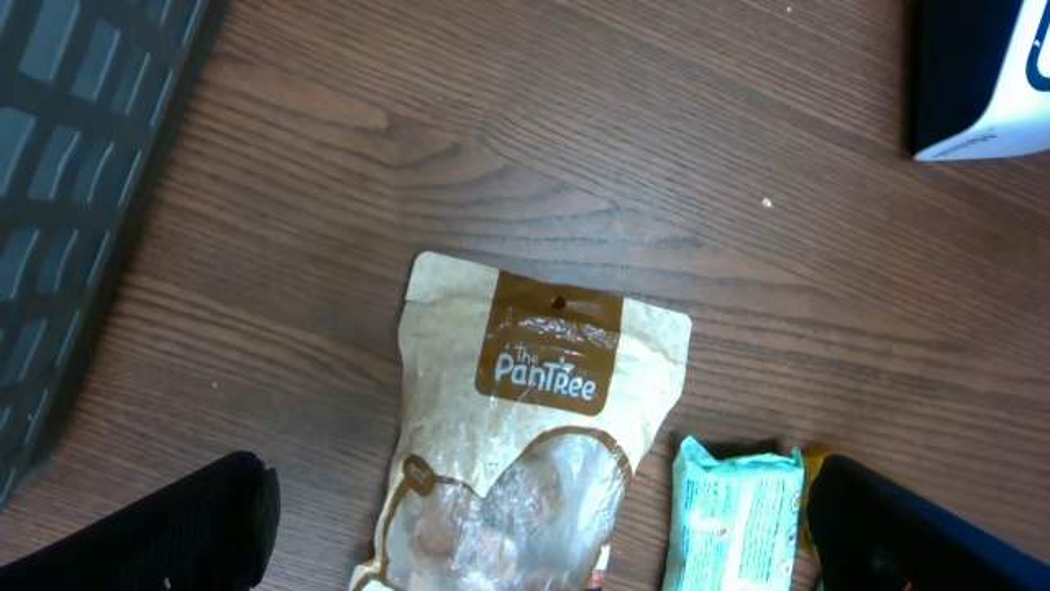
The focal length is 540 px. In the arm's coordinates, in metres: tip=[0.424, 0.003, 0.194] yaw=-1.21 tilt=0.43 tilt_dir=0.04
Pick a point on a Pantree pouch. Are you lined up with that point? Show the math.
Pantree pouch: at (545, 363)
Where the gripper would land: (475, 347)
Offset right in the image ≈ 0.035 m
Offset up in the image ≈ -0.008 m
Image right, in the arm's axes = (cos(yaw), sin(yaw)) = (cos(-1.21), sin(-1.21)) = (0.353, -0.936)
Image up, in the arm's axes = (-sin(yaw), cos(yaw)) = (0.936, 0.353)
Move = offset right · image right + offset up · image up = 0.035 · (0.353, -0.936) + (-0.008) · (0.936, 0.353) = (0.005, -0.036) m
Target = tip + move = (0.424, 0.003) + (0.005, -0.036) = (0.429, -0.033) m
Distance to move = √(0.005² + (-0.036)²) = 0.036 m
Lined up (within 0.02 m)? 0.036 ≥ 0.02, so no
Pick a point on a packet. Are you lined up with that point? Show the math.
Packet: at (739, 494)
Where the gripper would land: (475, 347)
Offset right in the image ≈ 0.144 m
Offset up in the image ≈ -0.082 m
Image right, in the arm's axes = (cos(yaw), sin(yaw)) = (cos(-1.21), sin(-1.21)) = (0.353, -0.936)
Image up, in the arm's axes = (-sin(yaw), cos(yaw)) = (0.936, 0.353)
Move = offset right · image right + offset up · image up = 0.144 · (0.353, -0.936) + (-0.082) · (0.936, 0.353) = (-0.026, -0.164) m
Target = tip + move = (0.424, 0.003) + (-0.026, -0.164) = (0.398, -0.161) m
Distance to move = √((-0.026)² + (-0.164)²) = 0.166 m
Lined up (within 0.02 m)? 0.166 ≥ 0.02, so no
